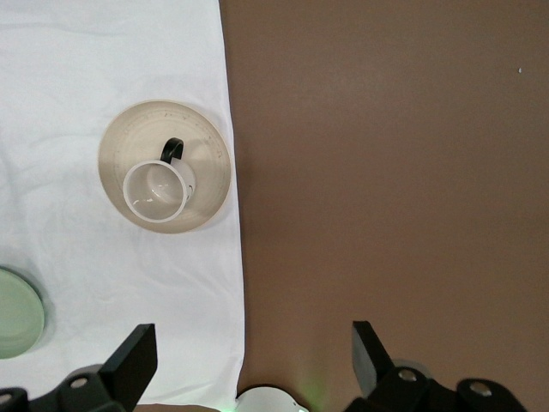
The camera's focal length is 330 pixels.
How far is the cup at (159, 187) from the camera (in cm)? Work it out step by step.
Physical size ≈ 11.6 cm
Edges: (130, 209), (189, 166)
Apparent size = √((189 - 130)² + (209 - 166)²) = 73 px
Distance = focal length × physical size / apparent size = 330 × 11.6 / 73 = 52.4 cm
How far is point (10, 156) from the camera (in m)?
0.575
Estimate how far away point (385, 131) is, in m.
0.562
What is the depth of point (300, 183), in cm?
58.6
